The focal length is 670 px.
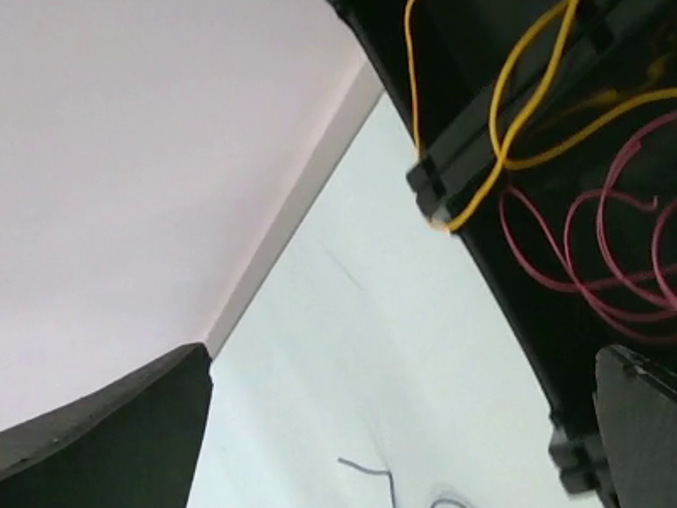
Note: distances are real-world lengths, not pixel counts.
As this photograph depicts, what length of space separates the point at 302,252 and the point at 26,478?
436mm

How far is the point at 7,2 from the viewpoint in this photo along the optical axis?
0.269 metres

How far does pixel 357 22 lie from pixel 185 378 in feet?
0.789

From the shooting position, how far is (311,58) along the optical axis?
38.8 cm

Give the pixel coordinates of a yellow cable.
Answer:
(409, 53)

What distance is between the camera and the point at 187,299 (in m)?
0.616

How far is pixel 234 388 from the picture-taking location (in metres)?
0.705

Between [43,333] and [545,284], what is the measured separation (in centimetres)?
40.1

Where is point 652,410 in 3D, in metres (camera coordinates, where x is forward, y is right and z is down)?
(0.109, 0.055, 0.027)

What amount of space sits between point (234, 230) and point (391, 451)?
0.210 metres

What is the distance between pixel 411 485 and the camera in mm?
479

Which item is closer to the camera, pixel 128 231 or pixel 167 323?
pixel 128 231

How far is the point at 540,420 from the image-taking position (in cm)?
35.5

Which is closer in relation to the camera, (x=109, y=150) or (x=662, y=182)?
(x=662, y=182)

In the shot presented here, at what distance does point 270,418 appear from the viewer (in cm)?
65.2

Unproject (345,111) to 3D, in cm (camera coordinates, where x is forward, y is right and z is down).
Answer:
(43.4, 0.5, -9.1)

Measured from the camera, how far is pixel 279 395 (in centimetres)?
61.9

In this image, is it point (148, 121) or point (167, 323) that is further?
point (167, 323)
